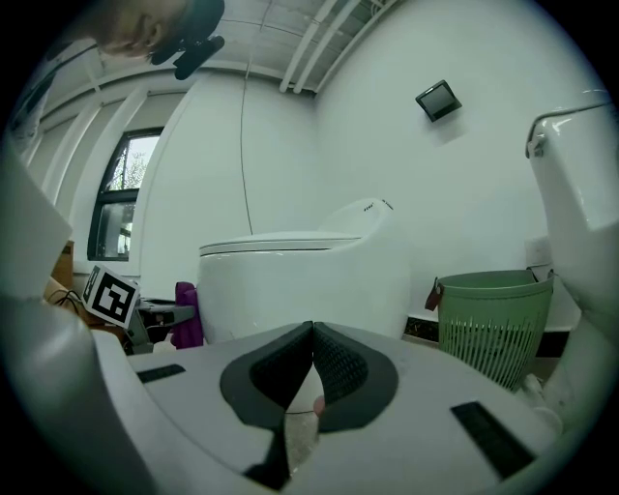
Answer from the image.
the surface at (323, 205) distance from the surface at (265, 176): 57.2 cm
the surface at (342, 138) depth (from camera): 106.5 cm
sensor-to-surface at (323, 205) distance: 132.2 cm
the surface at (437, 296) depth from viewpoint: 29.9 cm
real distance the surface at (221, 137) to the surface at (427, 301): 171.2 cm
